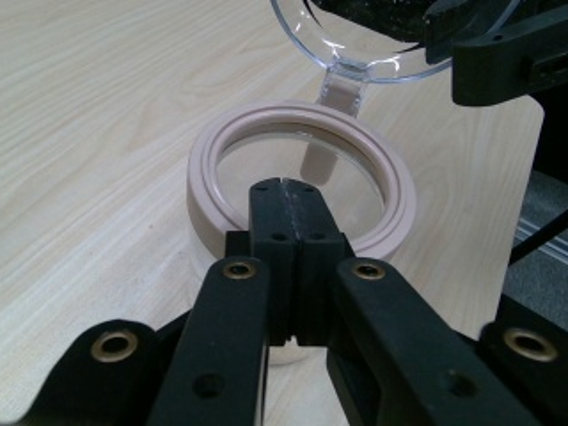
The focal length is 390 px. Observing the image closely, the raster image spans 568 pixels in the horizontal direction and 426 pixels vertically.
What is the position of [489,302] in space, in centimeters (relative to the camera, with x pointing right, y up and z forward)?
(11.8, -5.2, 23.2)

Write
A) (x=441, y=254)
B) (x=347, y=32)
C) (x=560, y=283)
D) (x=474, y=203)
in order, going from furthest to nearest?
(x=560, y=283), (x=474, y=203), (x=441, y=254), (x=347, y=32)

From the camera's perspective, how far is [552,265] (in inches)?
45.96

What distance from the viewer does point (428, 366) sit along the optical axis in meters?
0.052

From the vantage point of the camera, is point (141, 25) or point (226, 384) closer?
point (226, 384)

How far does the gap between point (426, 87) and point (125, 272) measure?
1.037 feet

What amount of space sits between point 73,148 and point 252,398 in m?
0.247

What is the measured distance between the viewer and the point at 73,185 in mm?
225

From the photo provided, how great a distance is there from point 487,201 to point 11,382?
0.305 m

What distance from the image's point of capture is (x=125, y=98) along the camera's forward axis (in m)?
0.283

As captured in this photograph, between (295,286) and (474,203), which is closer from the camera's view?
(295,286)

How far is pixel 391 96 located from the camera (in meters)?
0.349

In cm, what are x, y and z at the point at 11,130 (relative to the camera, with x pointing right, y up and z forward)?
(-18.3, 5.5, 24.2)

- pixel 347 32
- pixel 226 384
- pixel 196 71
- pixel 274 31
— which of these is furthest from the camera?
pixel 274 31

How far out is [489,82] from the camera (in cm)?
13.0

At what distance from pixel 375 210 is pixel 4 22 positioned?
0.370 metres

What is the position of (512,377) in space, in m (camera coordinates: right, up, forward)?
(0.031, -0.023, 0.055)

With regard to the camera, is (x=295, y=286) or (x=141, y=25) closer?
(x=295, y=286)

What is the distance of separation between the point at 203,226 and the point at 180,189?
13.4 cm

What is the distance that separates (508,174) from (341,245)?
284 mm

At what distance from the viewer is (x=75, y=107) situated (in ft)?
0.875

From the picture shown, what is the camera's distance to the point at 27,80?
0.275 m

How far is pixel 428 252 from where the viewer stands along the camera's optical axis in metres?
0.247
